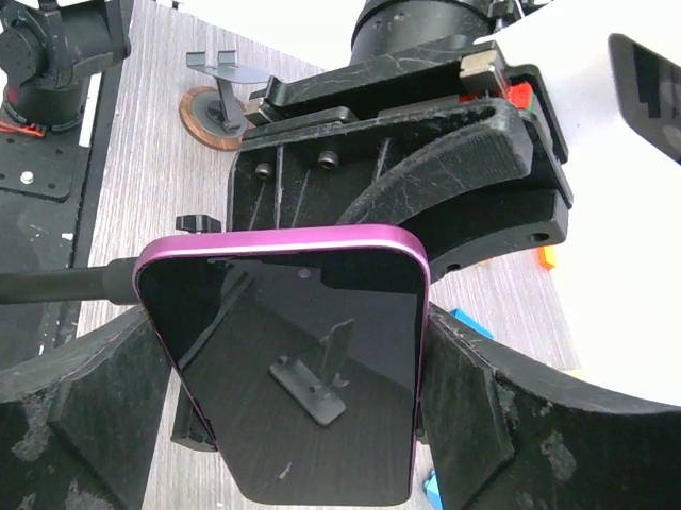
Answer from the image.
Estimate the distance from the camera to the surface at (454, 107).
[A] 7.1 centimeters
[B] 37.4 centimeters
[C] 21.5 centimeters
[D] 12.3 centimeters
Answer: D
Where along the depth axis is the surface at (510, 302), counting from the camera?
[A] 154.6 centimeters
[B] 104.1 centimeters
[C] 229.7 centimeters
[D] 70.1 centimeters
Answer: D
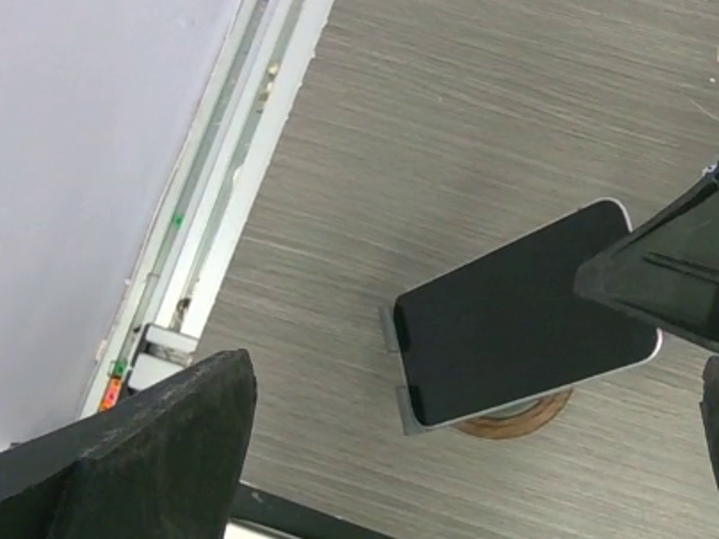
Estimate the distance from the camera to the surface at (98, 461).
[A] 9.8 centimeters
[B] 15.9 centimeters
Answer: A
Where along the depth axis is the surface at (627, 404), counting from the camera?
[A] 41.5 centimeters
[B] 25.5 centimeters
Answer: A
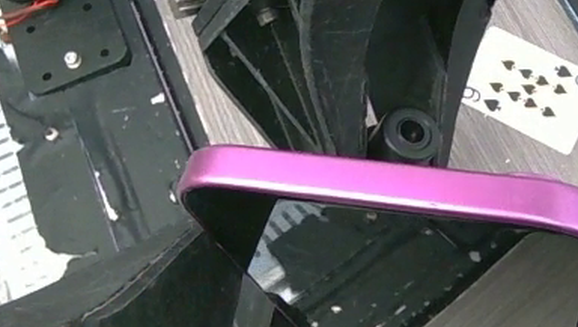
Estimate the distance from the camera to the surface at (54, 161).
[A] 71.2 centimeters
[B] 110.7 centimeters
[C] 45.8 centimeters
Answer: C
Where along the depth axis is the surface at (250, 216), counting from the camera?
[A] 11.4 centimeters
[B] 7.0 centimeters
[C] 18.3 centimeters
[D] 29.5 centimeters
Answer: A
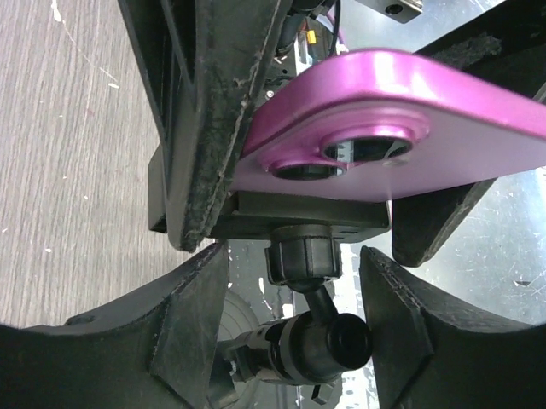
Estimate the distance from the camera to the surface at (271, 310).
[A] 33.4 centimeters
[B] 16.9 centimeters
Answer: A
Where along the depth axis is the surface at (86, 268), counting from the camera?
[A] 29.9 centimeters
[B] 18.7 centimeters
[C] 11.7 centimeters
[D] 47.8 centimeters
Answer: A
